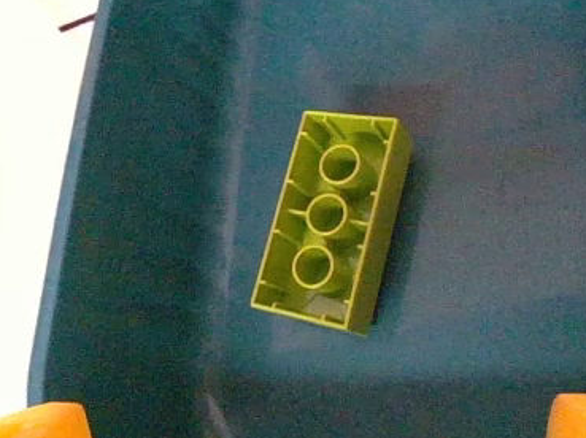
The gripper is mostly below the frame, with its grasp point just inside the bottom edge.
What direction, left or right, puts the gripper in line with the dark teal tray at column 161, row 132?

Left

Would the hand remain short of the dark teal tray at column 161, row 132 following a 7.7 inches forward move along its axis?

Nope

